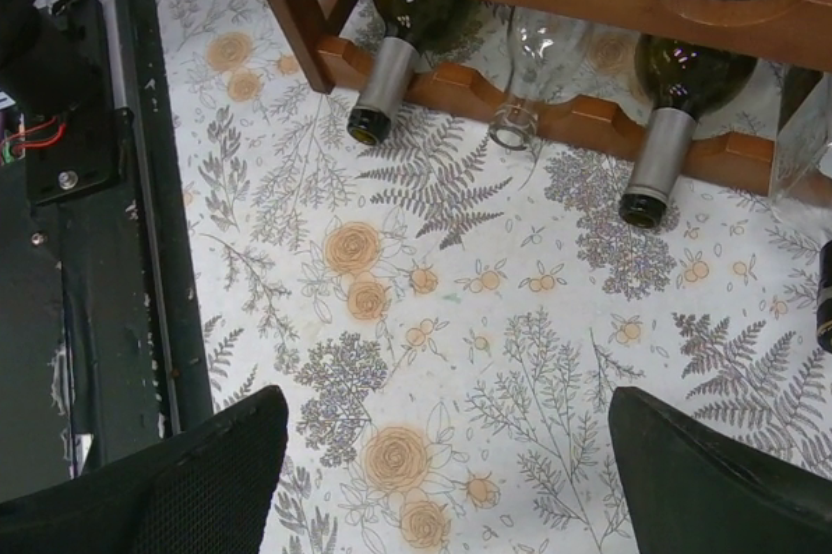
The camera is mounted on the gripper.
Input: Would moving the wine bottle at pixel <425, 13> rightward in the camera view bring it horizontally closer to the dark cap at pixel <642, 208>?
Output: yes
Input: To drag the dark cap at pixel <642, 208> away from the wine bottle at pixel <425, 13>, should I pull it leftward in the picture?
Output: no
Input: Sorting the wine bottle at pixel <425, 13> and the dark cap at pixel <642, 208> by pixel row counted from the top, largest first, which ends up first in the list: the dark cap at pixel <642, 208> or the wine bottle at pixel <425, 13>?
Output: the dark cap
